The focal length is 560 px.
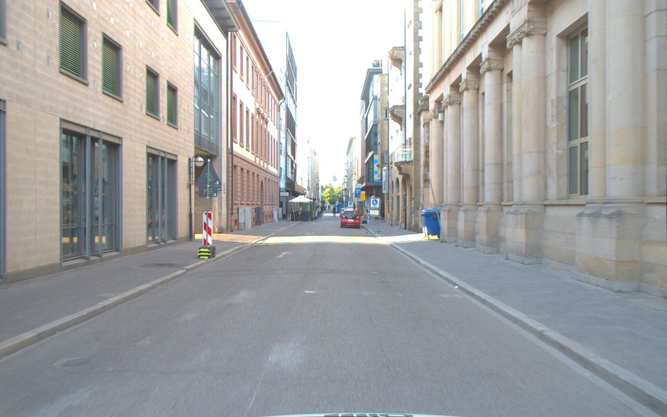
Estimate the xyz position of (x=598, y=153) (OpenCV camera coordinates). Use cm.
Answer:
(491, -94, 1062)

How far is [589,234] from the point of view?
10759 mm

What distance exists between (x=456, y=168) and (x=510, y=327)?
16.8m

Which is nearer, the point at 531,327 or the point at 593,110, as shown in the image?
the point at 531,327

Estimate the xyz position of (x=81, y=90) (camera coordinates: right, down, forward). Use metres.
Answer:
(-6.45, -2.73, 14.05)

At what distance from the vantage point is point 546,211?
14.1 metres

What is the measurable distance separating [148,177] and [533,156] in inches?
488

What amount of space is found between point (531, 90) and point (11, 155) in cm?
1194

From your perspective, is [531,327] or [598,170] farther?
[598,170]

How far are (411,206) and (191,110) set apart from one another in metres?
17.4

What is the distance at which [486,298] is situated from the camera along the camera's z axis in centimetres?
976

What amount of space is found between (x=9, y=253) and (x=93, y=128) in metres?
4.72

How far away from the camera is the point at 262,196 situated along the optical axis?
50.7 metres

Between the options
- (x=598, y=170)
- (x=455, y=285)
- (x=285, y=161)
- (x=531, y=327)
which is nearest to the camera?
(x=531, y=327)

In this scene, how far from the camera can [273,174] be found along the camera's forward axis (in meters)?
58.1

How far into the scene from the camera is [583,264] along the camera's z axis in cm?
1101

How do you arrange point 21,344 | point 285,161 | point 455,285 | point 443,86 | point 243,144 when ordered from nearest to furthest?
point 21,344 → point 455,285 → point 443,86 → point 243,144 → point 285,161

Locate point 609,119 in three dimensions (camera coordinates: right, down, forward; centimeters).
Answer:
(494, -149, 1024)

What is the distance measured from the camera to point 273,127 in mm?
59404

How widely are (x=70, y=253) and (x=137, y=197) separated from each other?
417cm

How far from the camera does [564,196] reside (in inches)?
538

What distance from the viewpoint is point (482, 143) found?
2083 centimetres

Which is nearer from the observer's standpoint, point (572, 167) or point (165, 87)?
point (572, 167)
